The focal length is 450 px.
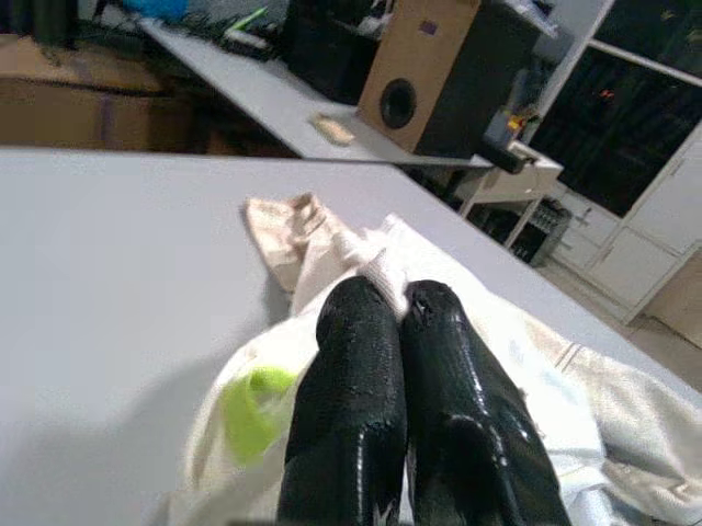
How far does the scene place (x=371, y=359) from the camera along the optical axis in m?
0.067

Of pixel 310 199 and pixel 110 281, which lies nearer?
pixel 110 281

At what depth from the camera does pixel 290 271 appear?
0.458 m

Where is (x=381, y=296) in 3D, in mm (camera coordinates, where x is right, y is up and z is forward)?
(5, -6, 84)

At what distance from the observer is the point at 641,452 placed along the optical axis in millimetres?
356

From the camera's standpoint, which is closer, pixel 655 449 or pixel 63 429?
pixel 63 429

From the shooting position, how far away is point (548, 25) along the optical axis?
0.973 metres

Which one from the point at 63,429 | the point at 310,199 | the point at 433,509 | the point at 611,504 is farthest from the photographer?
the point at 310,199

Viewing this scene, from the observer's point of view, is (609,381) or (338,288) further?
(609,381)

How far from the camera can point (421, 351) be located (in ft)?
0.237

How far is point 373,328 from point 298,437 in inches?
0.80

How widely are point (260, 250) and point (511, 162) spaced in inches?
36.38

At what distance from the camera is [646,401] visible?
1.265ft

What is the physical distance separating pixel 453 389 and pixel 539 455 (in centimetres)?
1.4

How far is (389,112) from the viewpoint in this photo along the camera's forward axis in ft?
3.384

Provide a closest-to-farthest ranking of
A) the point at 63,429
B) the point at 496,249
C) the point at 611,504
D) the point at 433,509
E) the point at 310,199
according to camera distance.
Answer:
the point at 433,509 < the point at 63,429 < the point at 611,504 < the point at 310,199 < the point at 496,249

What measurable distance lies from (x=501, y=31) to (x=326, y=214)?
67.3 cm

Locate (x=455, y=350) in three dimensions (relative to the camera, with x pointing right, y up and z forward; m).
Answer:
(0.016, -0.013, 0.069)

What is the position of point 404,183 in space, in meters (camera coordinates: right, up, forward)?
(0.097, 0.156, 0.850)

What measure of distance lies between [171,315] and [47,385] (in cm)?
10.2

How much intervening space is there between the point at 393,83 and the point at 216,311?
2.635 ft

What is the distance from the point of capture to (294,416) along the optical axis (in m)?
0.065

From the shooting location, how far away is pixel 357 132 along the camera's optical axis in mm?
993
